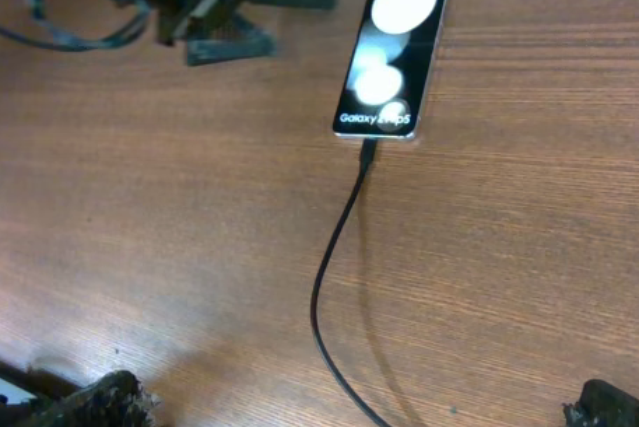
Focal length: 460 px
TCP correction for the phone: 19 mm right / 40 mm up.
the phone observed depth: 363 mm.
